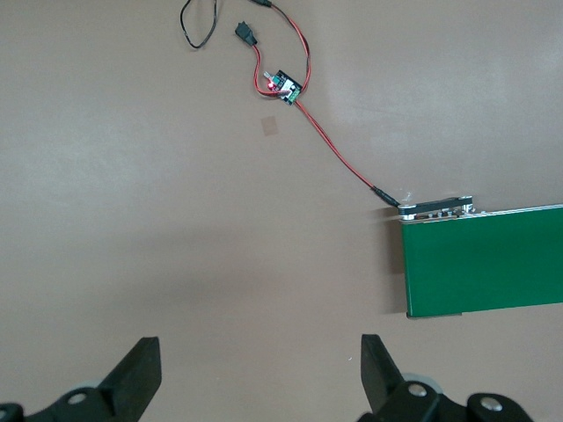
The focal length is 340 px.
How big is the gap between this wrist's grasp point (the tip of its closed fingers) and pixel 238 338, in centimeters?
49.0

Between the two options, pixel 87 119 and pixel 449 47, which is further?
pixel 87 119

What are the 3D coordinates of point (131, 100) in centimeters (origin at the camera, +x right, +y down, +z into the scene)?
(-25.7, -19.2, 57.0)

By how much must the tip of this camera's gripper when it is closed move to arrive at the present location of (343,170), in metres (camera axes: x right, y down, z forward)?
(0.109, -0.137, 0.406)

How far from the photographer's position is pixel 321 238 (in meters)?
0.589

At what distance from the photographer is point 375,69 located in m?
0.545

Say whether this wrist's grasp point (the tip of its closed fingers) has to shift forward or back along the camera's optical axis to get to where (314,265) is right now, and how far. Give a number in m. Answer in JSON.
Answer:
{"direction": "forward", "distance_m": 0.431}

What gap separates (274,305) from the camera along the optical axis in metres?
0.609

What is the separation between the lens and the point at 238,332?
619 millimetres

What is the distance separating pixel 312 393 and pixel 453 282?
1.072ft

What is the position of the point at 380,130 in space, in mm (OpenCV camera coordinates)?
(158, -138, 558)

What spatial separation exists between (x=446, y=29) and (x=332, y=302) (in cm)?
48.4

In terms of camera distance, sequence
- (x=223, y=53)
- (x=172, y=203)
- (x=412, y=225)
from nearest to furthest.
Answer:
1. (x=412, y=225)
2. (x=223, y=53)
3. (x=172, y=203)

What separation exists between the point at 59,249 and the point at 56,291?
81 millimetres

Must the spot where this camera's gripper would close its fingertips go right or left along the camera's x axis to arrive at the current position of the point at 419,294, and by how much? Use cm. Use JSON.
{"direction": "right", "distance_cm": 21.9}

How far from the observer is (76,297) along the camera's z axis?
0.625m

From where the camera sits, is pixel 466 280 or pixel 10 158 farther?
pixel 10 158

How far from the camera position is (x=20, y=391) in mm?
657

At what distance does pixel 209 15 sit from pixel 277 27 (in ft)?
0.365

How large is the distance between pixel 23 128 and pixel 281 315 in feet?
1.825

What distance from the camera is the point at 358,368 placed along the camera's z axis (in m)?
0.618

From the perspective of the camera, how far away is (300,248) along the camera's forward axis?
592 millimetres

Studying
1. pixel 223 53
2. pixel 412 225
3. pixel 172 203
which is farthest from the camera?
pixel 172 203

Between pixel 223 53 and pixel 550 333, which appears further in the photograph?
pixel 550 333

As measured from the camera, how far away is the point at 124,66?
0.563 meters

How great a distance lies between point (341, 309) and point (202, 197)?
31.3 cm

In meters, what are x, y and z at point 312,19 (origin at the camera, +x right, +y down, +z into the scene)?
(0.045, -0.311, 0.539)
